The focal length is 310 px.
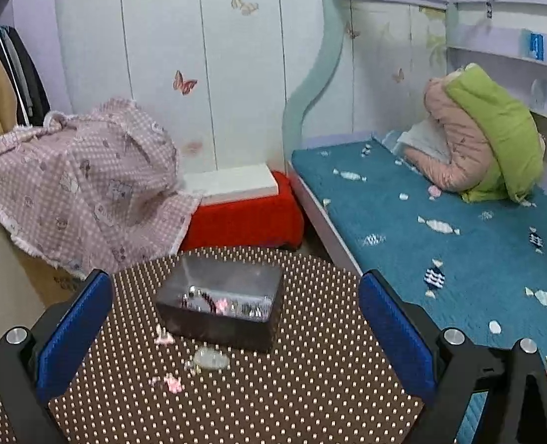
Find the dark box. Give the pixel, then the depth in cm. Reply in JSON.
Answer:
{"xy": [219, 310], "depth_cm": 33.0}

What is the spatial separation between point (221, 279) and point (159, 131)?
1.044m

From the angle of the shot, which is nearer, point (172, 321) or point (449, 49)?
point (172, 321)

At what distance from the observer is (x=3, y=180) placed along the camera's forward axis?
713 mm

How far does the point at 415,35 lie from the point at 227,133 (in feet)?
4.221

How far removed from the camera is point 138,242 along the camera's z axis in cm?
105.9

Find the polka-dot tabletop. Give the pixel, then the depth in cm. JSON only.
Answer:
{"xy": [235, 434], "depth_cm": 26.0}

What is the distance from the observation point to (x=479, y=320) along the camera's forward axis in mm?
644

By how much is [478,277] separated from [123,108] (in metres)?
1.513

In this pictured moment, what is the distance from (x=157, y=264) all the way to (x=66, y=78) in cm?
133.9

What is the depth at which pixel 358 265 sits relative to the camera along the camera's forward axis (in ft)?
3.039

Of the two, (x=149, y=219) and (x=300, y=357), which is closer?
(x=300, y=357)

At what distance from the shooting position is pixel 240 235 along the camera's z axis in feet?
4.817

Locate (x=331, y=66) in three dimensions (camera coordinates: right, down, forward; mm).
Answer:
(326, -806, 1449)

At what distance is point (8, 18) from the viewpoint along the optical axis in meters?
0.821

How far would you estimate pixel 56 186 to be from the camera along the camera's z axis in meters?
0.752

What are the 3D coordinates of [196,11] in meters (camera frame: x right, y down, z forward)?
(-0.345, -1.007, 1.184)

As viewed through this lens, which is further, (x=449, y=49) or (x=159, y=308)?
(x=449, y=49)

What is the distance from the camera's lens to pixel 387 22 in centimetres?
137.9
